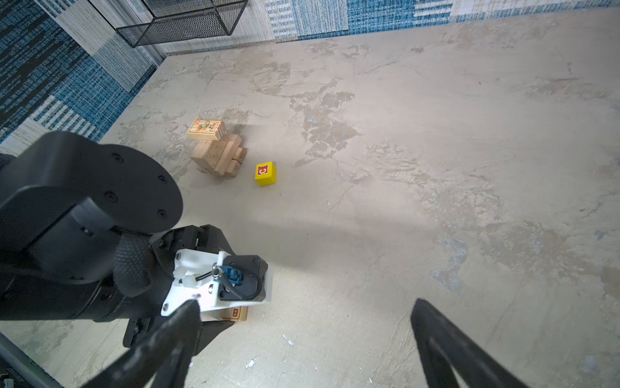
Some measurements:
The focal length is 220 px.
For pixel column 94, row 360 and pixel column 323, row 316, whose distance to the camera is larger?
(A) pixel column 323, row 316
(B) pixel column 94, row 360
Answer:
B
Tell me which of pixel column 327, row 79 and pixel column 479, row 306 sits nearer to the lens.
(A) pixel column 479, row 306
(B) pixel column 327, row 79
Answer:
A
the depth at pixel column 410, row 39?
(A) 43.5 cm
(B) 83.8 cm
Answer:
A
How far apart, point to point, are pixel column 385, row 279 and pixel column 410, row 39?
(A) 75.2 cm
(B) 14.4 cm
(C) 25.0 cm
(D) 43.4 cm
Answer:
D
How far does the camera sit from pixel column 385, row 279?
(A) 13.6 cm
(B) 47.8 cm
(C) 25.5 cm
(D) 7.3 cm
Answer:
C
